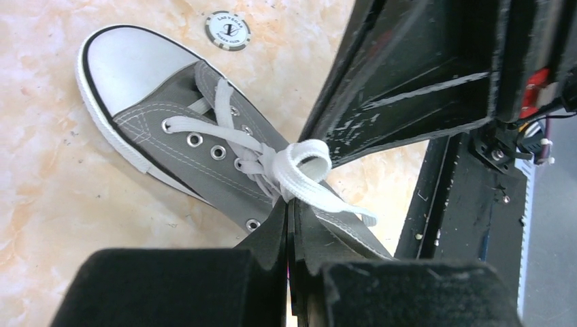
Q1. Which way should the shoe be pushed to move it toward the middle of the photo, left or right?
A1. Right

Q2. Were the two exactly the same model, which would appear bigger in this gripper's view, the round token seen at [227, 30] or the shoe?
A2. The shoe

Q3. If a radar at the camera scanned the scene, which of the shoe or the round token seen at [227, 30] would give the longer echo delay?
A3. The round token

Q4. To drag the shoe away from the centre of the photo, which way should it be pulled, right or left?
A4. Left

